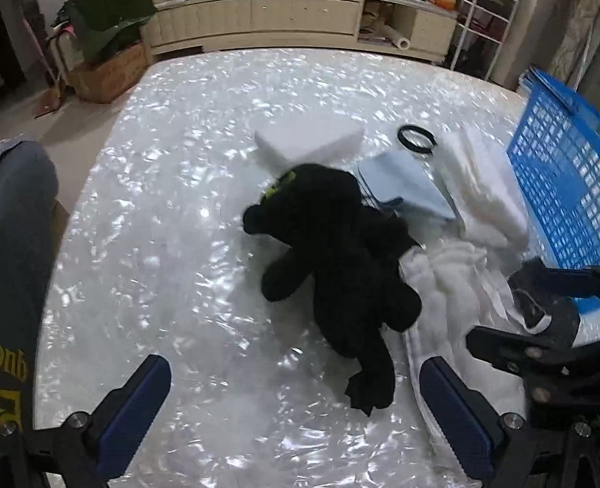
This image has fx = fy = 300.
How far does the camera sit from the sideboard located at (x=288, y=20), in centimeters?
Its depth is about 119.6 centimeters.
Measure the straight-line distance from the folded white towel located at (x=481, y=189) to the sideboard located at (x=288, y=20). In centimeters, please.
Around 149.2 centimeters, point to point.
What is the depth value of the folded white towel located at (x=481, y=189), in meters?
Maybe 0.214 meters.
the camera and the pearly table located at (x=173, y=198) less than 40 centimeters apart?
Yes
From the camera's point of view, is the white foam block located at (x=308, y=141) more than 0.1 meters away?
Yes
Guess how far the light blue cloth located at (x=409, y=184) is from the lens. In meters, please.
It's about 0.252 meters away.
